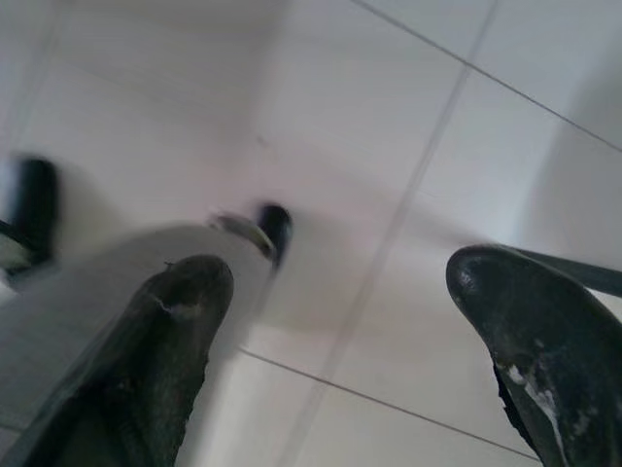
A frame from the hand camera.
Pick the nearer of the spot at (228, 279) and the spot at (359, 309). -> the spot at (228, 279)
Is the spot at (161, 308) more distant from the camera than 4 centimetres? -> yes
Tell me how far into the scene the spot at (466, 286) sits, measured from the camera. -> 9 centimetres
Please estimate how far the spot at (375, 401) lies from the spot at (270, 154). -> 46 centimetres
